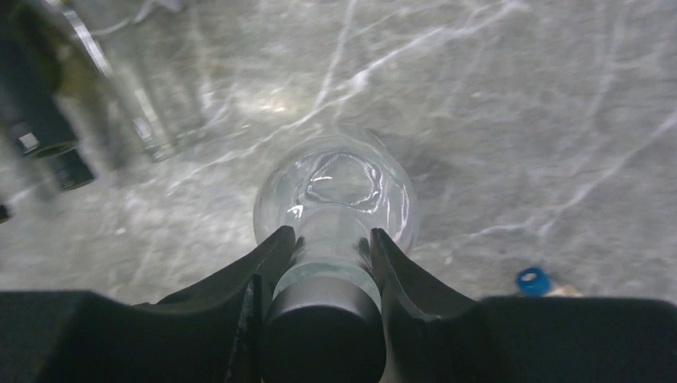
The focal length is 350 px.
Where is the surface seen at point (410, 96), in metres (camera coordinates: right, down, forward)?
(0.058, -0.082, 0.305)

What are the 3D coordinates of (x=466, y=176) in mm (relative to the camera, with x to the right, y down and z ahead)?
(111, -12, 314)

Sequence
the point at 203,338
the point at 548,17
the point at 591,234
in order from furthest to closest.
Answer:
the point at 591,234
the point at 548,17
the point at 203,338

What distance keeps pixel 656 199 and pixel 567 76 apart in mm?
138

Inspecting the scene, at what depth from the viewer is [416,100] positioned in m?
0.305

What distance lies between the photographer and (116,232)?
0.352 meters

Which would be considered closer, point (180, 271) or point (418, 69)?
point (418, 69)

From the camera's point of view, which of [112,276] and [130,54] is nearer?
[130,54]

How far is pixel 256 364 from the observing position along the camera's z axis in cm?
8.6

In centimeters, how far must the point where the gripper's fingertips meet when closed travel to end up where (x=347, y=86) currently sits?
19.3

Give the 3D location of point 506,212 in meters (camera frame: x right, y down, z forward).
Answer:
(0.149, 0.021, 0.318)

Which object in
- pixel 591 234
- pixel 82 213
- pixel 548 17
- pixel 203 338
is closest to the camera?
pixel 203 338

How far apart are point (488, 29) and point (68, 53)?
38.0cm

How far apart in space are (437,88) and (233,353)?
0.926 ft

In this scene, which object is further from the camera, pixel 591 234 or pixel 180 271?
pixel 180 271

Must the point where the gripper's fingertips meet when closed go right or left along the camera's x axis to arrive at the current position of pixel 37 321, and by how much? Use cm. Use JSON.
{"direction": "left", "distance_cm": 2.3}

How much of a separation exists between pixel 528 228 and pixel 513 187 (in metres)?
0.042

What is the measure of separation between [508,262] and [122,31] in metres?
0.418

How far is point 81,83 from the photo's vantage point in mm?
326

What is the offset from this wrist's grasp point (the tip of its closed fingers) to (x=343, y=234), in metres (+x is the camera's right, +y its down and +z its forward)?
(0.005, -0.001, -0.010)

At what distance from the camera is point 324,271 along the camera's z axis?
95 millimetres

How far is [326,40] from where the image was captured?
0.990 ft

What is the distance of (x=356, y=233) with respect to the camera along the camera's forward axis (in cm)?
14.8

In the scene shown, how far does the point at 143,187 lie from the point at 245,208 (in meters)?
0.105

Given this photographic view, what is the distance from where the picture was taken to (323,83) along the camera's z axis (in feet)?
1.013

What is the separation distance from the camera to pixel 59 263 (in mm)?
365

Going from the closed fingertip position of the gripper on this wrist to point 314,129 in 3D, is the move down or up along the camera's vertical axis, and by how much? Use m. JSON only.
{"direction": "up", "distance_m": 0.074}
